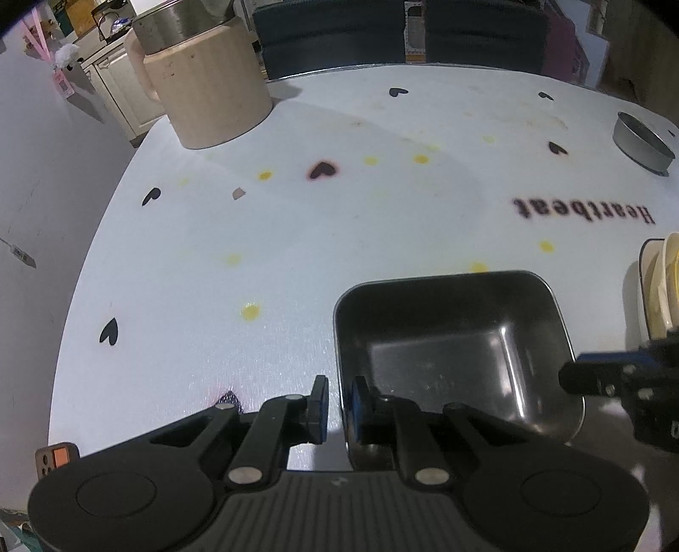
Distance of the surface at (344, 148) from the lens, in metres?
The range from the camera to the surface at (344, 148) is 0.296 metres.

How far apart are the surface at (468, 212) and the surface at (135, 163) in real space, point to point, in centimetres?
The Euclidean distance from the surface at (468, 212) to the surface at (135, 163) measures 45.5 centimetres.

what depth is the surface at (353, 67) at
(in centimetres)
Measured from the camera, the surface at (353, 67) is 38.8 centimetres away.

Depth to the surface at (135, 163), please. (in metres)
Looking through the camera, the surface at (135, 163) is about 0.367 metres away.

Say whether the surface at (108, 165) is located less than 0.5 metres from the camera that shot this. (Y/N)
N

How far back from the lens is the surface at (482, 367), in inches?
The z-distance from the camera to the surface at (482, 367) is 7.6 inches.

